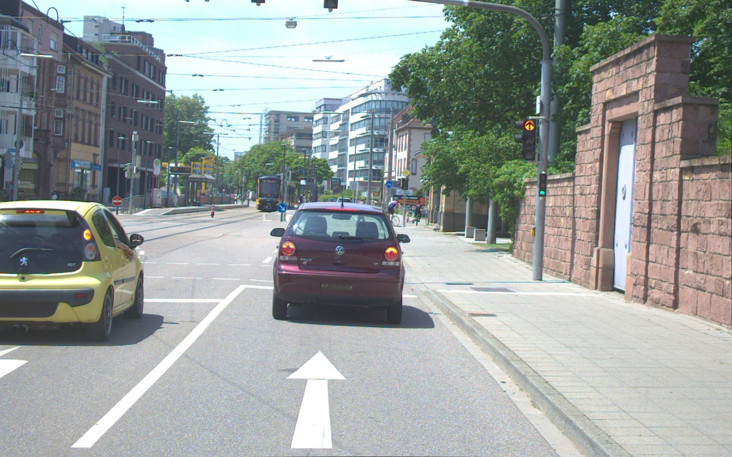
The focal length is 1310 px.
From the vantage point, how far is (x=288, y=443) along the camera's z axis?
26.9 ft

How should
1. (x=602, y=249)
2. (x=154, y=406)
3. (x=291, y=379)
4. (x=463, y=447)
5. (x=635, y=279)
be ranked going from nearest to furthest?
(x=463, y=447) → (x=154, y=406) → (x=291, y=379) → (x=635, y=279) → (x=602, y=249)

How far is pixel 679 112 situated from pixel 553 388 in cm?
892

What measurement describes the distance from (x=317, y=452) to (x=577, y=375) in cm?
346

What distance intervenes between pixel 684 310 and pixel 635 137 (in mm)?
5326

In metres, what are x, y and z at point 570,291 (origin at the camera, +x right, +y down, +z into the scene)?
(3.43, 1.12, 21.72)

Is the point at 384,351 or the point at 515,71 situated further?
the point at 515,71

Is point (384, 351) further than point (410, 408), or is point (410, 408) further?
point (384, 351)

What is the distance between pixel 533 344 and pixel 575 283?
11528 mm

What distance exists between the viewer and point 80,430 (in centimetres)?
857

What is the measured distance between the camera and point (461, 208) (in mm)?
69711

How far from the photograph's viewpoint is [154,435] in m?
8.50

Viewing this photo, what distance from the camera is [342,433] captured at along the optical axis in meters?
8.64

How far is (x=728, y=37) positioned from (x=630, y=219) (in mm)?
4910

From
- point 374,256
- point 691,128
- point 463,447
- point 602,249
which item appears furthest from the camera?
point 602,249

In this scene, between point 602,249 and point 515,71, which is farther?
point 515,71

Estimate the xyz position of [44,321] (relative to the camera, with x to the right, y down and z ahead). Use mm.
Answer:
(-3207, 980, 13112)

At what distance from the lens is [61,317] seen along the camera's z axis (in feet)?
42.6

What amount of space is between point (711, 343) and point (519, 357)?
8.68 ft

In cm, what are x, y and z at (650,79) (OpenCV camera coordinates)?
(436, -218, 1980)

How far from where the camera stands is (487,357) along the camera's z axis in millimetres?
12875

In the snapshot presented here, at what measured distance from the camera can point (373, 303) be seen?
15702mm

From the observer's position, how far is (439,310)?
60.9ft
